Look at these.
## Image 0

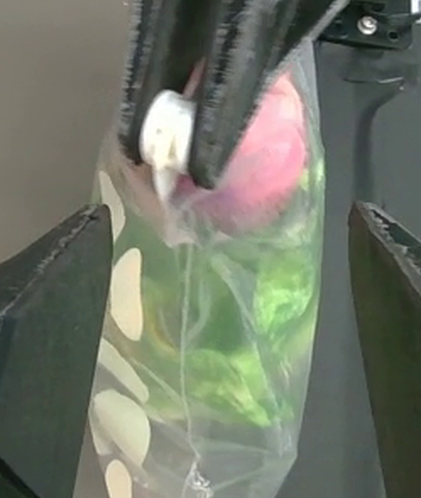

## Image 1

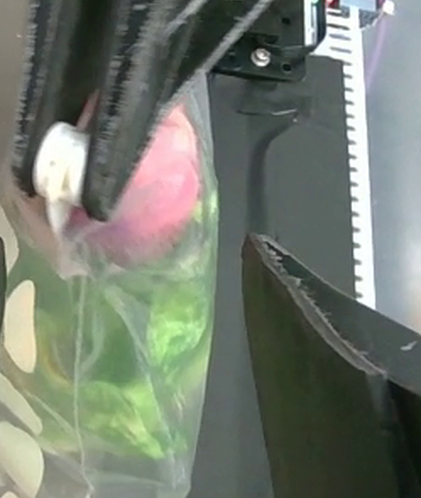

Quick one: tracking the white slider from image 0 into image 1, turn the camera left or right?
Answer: left
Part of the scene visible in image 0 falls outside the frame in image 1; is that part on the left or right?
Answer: left
